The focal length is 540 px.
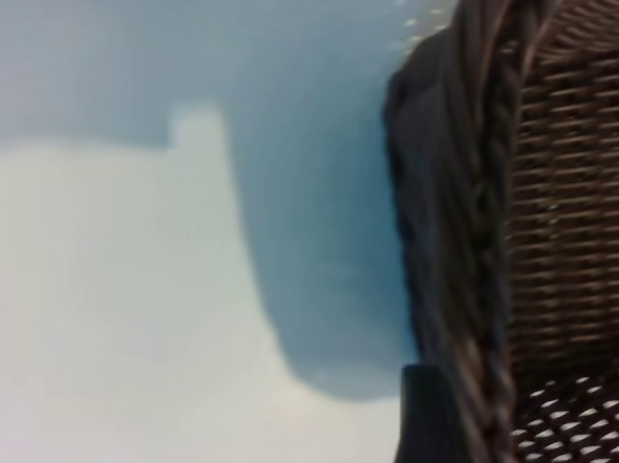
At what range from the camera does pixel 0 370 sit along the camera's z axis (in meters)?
0.200

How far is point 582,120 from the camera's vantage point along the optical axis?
23.3 centimetres

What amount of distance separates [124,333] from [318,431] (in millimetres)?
99

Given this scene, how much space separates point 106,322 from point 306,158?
0.099 metres

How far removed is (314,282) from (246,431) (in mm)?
72

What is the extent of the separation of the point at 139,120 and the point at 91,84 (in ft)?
0.062

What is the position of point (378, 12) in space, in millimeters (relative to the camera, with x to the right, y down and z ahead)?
(26, -84, 205)

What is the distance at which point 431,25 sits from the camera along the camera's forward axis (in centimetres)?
21.2

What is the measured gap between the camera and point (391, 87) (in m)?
0.213

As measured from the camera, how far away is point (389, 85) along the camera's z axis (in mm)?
214

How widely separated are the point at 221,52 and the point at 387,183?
8.4 centimetres

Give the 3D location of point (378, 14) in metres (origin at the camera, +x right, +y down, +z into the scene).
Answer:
(0.026, -0.083, 0.205)

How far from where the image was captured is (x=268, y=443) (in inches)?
9.53

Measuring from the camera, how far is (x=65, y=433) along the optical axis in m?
0.213

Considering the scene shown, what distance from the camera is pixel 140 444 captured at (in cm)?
22.4

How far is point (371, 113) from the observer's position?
0.215 meters

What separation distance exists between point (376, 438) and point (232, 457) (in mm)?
68

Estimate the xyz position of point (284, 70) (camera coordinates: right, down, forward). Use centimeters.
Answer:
(-0.9, -6.0, 20.1)
